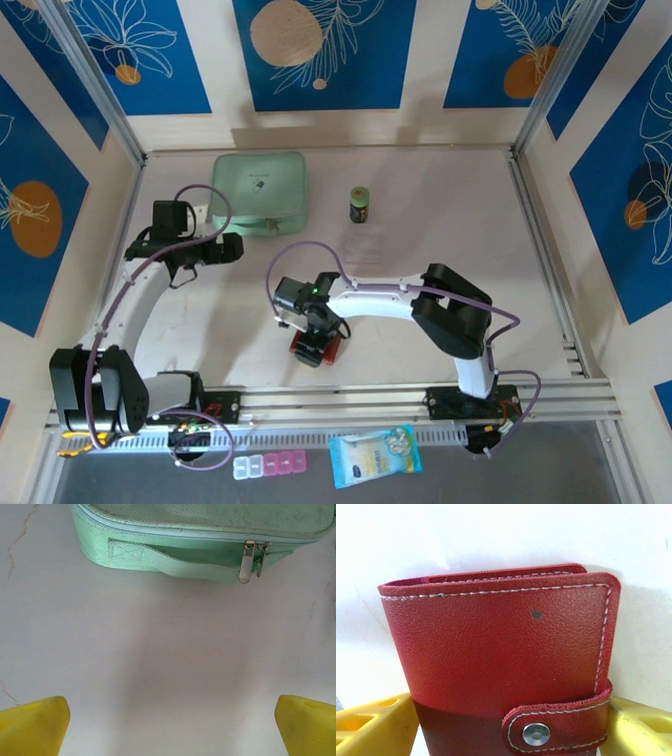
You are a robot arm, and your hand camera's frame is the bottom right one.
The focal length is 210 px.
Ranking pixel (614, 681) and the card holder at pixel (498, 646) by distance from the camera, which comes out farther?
pixel (614, 681)
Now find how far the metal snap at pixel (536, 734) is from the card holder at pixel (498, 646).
1.3 inches
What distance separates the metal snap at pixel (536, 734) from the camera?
2.7 inches
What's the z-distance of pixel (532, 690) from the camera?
2.7 inches
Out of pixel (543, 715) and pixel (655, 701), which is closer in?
pixel (543, 715)
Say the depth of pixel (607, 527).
2.6 inches
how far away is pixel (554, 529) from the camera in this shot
2.7 inches
